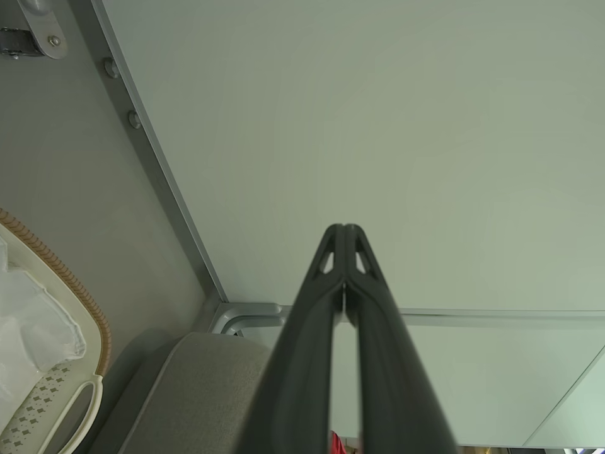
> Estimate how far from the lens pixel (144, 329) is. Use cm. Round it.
73
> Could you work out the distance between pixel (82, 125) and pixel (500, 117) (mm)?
732
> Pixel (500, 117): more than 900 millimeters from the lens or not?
No
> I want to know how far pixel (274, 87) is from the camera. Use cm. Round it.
54
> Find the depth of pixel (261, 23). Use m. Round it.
0.48
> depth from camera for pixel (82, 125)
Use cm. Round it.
57
